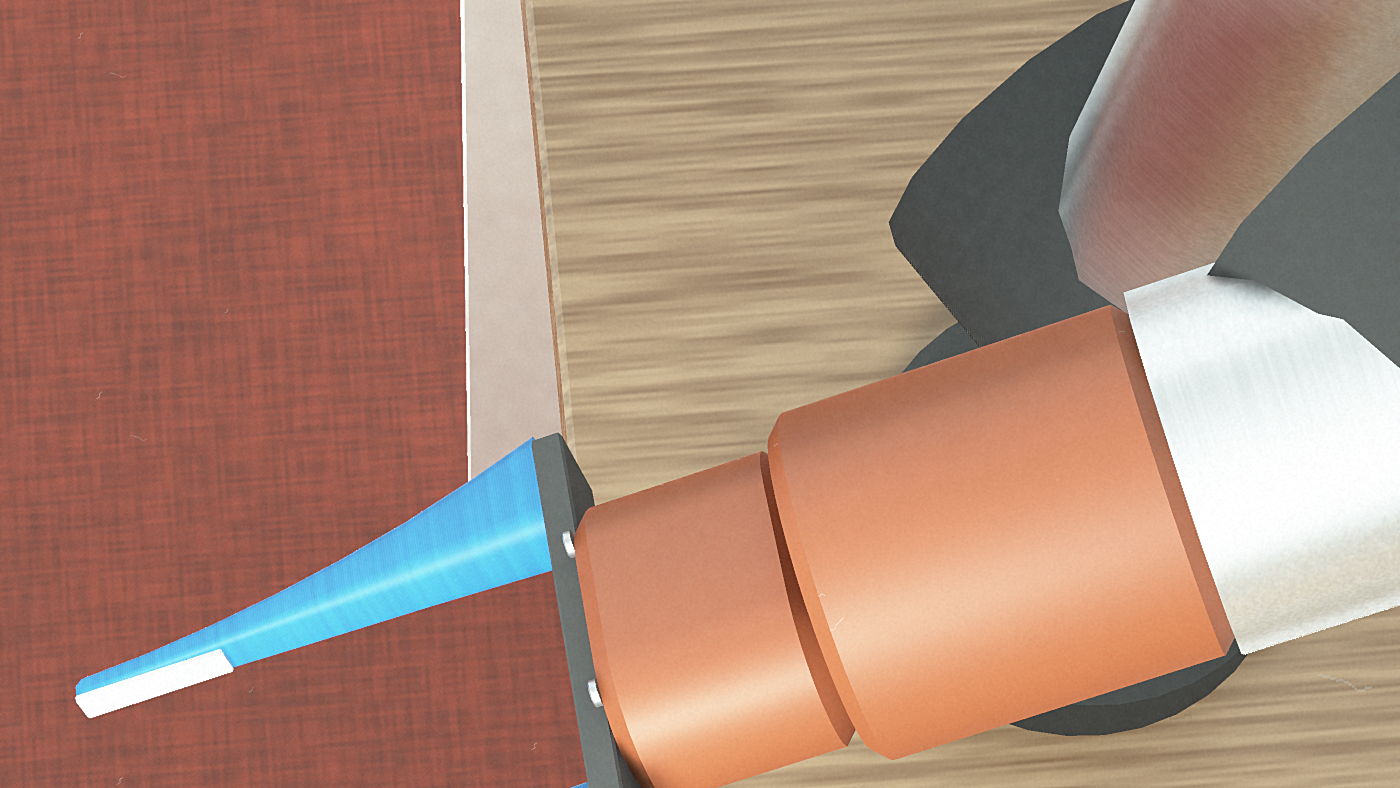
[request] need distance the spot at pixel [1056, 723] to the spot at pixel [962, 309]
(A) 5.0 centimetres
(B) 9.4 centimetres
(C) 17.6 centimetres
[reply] C
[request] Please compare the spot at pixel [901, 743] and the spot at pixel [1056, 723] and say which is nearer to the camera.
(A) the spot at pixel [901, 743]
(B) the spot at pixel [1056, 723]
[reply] A
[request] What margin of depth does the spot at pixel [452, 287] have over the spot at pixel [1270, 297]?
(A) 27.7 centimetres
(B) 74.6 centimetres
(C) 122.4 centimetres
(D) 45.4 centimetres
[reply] C
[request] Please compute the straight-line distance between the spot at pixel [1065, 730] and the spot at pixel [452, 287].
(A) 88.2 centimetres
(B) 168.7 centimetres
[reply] A
